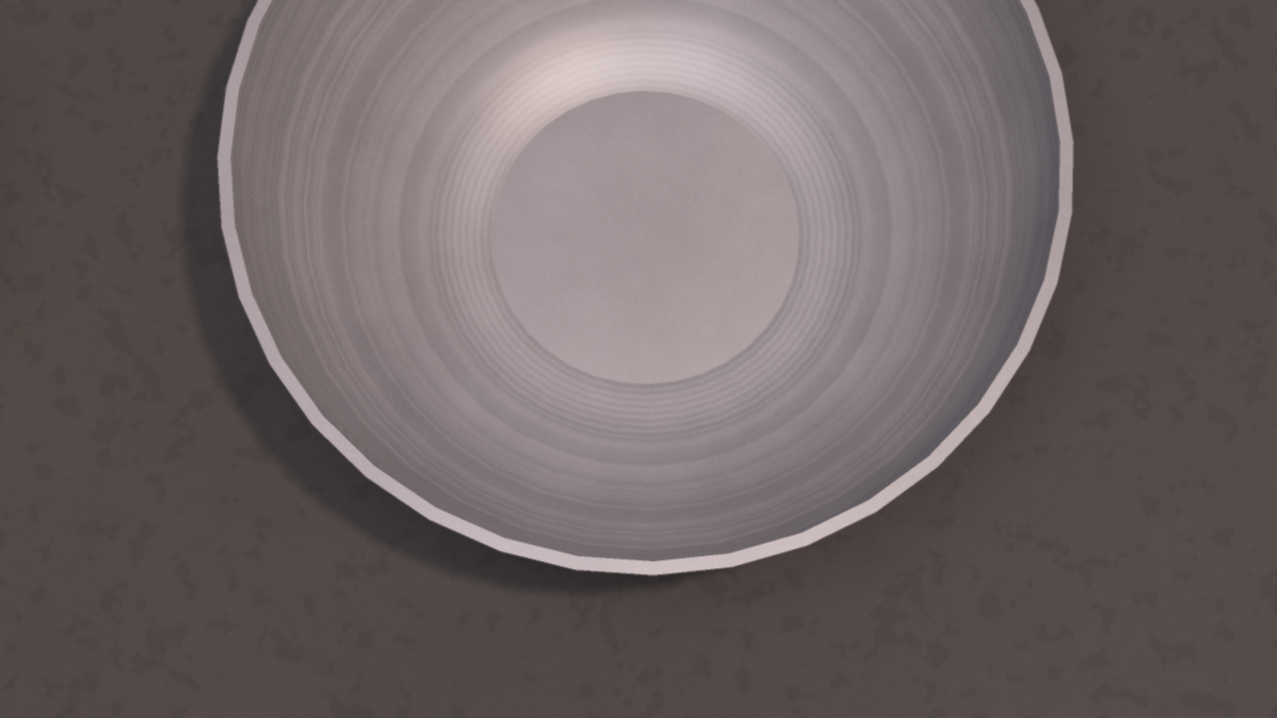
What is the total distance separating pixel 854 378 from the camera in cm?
53.3

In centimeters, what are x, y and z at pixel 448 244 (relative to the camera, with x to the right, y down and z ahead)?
(-4.9, -3.0, 55.1)

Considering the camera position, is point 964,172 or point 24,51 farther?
point 24,51

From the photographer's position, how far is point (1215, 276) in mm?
555

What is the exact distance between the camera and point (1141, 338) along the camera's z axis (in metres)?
0.551

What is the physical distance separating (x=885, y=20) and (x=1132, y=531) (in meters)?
0.144

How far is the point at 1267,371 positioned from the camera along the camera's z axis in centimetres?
54.9

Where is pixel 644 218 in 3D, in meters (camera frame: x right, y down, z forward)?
(0.002, -0.037, 0.555)

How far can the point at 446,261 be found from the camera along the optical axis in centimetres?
54.9

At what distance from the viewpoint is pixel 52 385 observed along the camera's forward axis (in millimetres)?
548

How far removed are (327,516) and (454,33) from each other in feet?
0.422

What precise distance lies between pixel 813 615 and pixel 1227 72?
18.5 cm

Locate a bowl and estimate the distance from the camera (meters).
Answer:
[645, 253], 0.553 meters

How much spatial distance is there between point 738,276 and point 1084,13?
12.1 cm

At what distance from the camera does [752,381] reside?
54.2cm

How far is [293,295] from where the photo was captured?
0.510m

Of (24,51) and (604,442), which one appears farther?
(24,51)

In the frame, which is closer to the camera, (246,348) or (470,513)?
(470,513)
